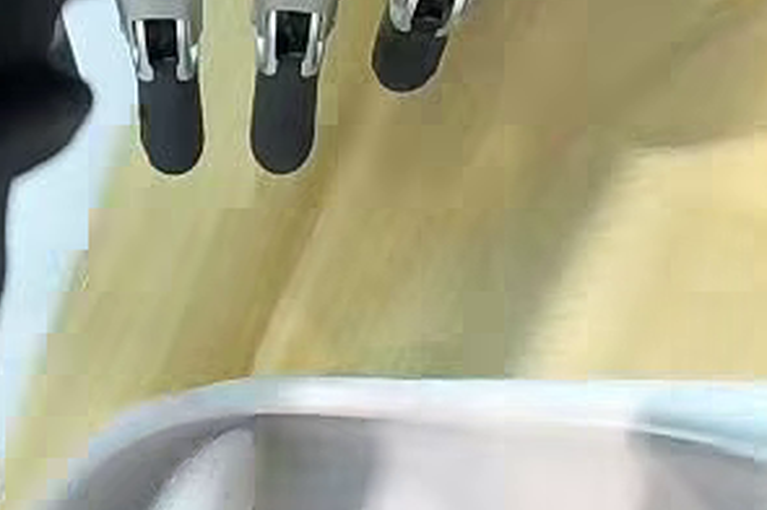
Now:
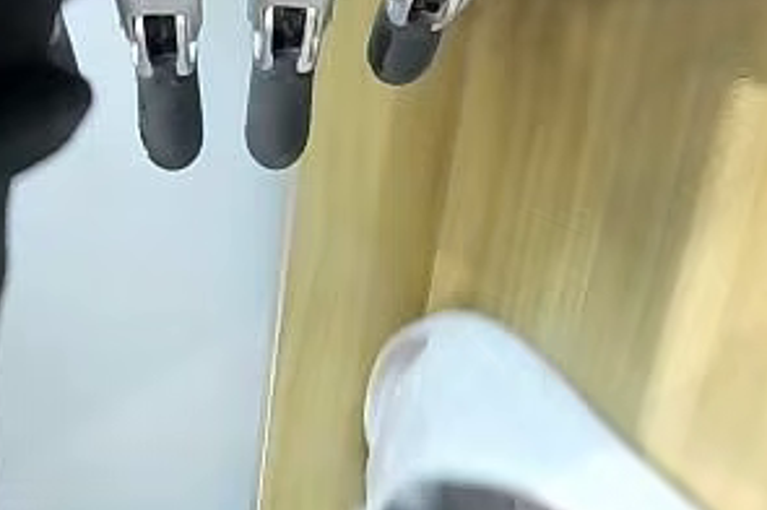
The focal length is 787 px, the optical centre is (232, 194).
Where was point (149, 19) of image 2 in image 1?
on the gripper
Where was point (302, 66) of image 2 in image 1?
on the gripper
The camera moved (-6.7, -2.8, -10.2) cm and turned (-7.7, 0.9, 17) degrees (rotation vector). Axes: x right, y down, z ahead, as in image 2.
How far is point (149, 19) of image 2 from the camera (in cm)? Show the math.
In image 1: it moves with the camera, so can't triangulate
Depth ≈ 13.4 cm
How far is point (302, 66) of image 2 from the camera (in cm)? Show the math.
In image 1: it moves with the camera, so can't triangulate
Depth ≈ 15.0 cm
